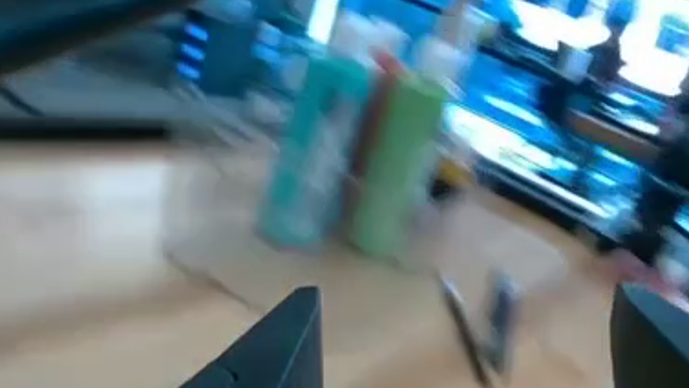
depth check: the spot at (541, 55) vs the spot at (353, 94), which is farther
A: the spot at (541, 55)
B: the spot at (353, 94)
A

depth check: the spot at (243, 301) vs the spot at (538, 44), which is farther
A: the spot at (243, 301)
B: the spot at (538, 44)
B

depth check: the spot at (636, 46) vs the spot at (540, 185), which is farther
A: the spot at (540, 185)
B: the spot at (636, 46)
B

